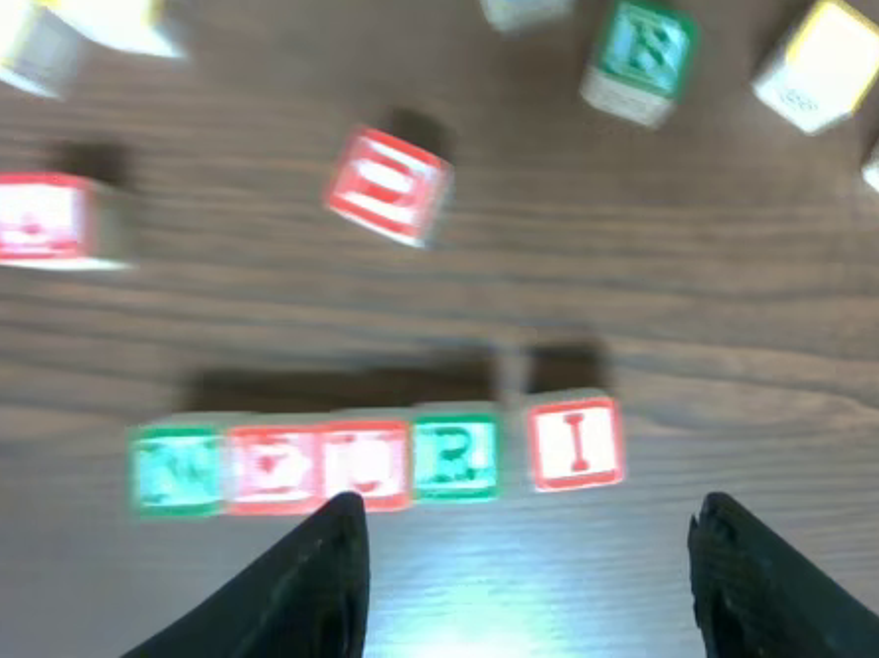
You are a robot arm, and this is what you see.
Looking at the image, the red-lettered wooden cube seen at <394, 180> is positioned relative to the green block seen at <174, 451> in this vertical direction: up.
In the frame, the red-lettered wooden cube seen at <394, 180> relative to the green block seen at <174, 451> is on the right.
